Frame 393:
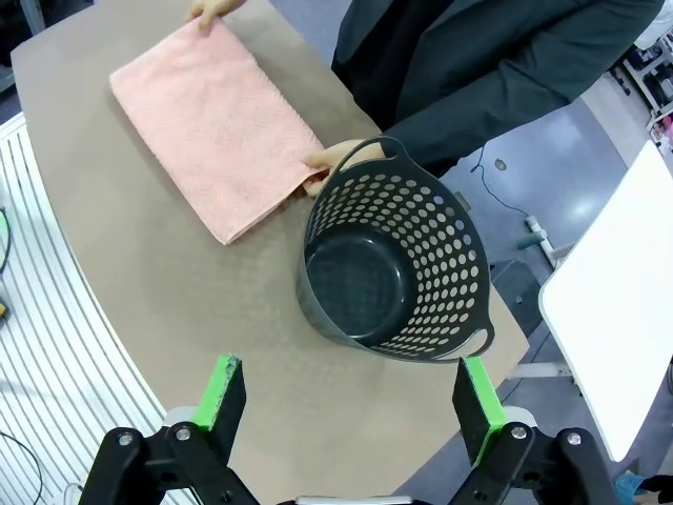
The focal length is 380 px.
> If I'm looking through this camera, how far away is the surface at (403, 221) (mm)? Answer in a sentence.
In camera coordinates, the surface at (403, 221) has a depth of 581 millimetres.
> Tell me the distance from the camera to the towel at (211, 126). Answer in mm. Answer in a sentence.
Relative to the camera, the towel at (211, 126) sits at a depth of 589 millimetres.
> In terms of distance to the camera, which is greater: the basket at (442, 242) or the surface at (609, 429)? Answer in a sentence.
Looking at the basket at (442, 242) and the surface at (609, 429), the one further back is the surface at (609, 429).
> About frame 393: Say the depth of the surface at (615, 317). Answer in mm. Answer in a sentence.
The estimated depth of the surface at (615, 317) from the camera is 827 millimetres.
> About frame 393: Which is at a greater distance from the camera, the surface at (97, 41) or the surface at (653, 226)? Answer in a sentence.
Out of the surface at (97, 41) and the surface at (653, 226), the one further from the camera is the surface at (653, 226).
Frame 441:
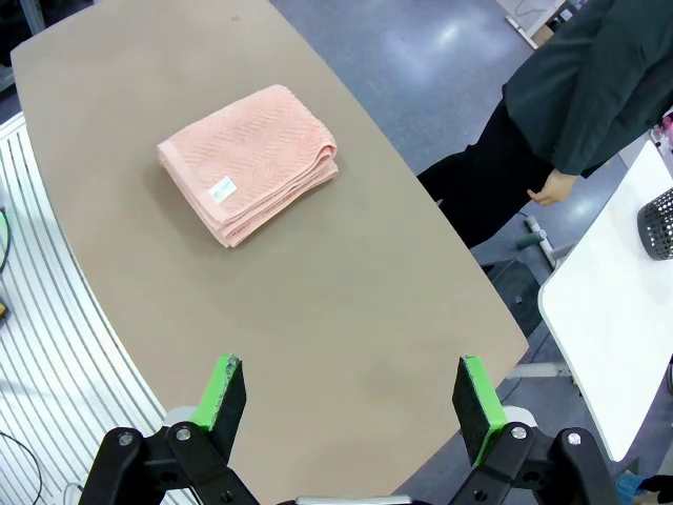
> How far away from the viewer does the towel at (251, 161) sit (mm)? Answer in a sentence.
In this image, the depth of the towel at (251, 161) is roughly 569 millimetres.
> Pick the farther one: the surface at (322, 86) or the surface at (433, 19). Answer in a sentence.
Of the surface at (322, 86) and the surface at (433, 19), the more remote from the camera is the surface at (433, 19).
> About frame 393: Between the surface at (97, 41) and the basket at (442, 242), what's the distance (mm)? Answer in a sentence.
The actual distance between the surface at (97, 41) and the basket at (442, 242) is close to 805 millimetres.
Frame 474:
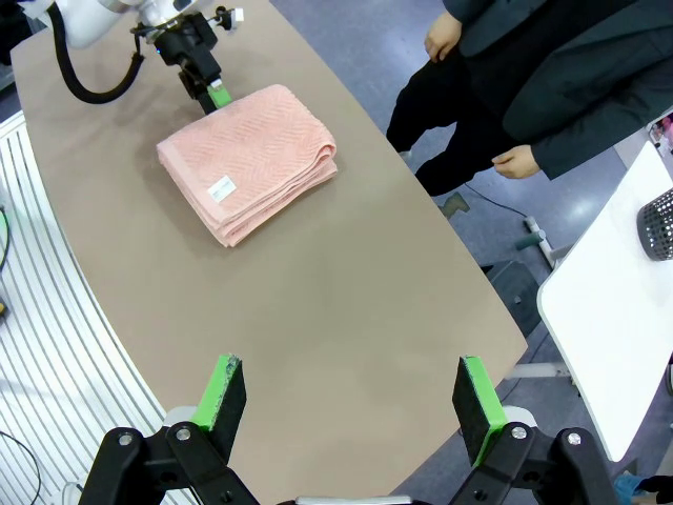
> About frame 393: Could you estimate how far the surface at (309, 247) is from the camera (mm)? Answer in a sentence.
The picture puts the surface at (309, 247) at a depth of 610 millimetres.
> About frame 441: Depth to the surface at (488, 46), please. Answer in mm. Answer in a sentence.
The z-distance from the camera to the surface at (488, 46) is 2322 millimetres.
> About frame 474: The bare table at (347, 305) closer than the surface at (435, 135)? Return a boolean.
True
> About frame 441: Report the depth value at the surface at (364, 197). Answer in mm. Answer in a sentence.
The surface at (364, 197) sits 674 millimetres from the camera.
